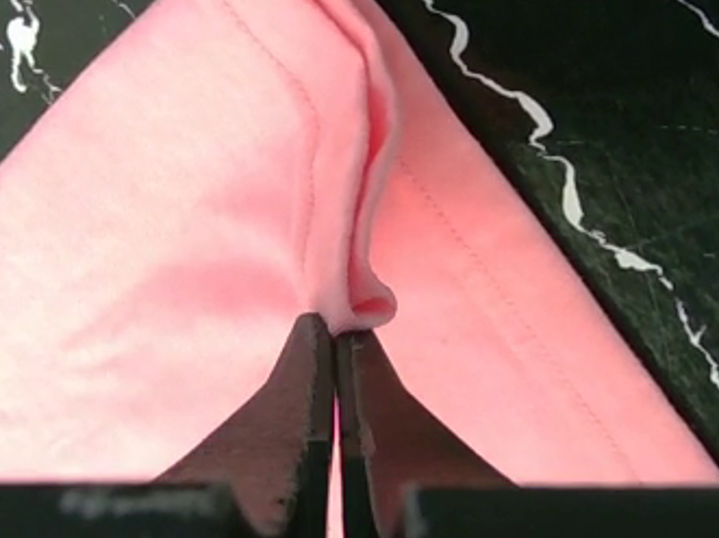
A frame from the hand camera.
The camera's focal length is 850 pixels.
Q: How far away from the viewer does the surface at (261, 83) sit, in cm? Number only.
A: 17.7
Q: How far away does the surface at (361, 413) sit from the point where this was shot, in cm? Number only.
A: 9.9
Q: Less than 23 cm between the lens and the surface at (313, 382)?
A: yep
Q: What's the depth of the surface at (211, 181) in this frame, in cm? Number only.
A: 19.0
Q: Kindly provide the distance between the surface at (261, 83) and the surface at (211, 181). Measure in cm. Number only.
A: 2.7
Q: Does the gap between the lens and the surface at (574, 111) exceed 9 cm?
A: yep
